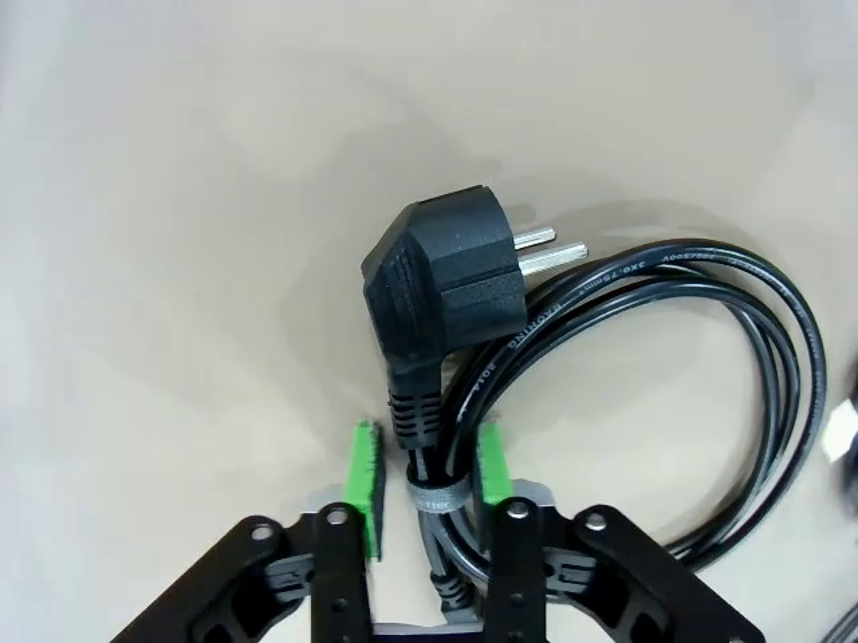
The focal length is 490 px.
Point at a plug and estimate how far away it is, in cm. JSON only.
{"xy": [445, 273], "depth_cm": 10.1}
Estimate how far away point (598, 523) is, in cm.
9.8
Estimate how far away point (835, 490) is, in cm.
17.9
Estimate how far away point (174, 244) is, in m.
0.127
